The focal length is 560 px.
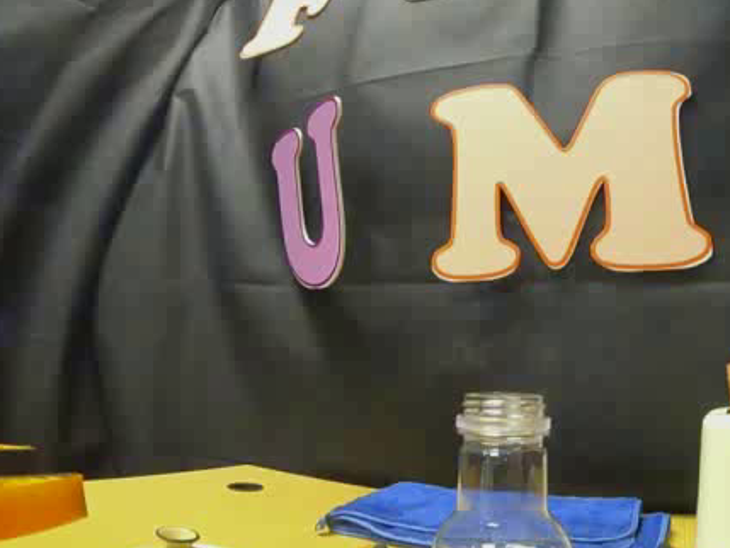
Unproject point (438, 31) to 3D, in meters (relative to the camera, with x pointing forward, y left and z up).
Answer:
(0.872, -0.097, 0.486)

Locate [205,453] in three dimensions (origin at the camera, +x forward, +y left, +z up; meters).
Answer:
(0.987, 0.336, -0.378)

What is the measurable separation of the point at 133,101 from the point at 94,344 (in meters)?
0.620

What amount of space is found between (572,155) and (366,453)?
574 millimetres

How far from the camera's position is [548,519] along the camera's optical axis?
195 mm

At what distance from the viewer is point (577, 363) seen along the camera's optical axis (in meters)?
0.623

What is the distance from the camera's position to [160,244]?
1.099 metres

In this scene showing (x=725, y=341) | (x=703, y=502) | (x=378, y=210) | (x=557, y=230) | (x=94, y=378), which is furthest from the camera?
(x=94, y=378)

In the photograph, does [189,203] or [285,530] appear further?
[189,203]

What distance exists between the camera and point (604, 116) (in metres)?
0.662

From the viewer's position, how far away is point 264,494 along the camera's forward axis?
2.374 feet

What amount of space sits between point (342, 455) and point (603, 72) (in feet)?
2.501

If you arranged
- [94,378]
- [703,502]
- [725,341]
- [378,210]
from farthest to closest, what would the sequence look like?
1. [94,378]
2. [378,210]
3. [725,341]
4. [703,502]

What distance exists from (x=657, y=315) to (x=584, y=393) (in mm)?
144

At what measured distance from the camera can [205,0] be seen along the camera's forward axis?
135.4 cm

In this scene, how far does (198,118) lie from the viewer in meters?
1.163

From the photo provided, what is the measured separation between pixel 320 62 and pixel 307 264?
1.562ft

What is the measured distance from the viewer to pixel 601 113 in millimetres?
666

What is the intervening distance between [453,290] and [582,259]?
18.5 centimetres

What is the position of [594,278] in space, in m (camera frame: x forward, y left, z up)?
(0.628, -0.282, -0.004)

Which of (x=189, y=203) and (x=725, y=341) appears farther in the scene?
(x=189, y=203)

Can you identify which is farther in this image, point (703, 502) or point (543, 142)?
point (543, 142)

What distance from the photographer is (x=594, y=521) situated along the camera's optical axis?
46.4cm
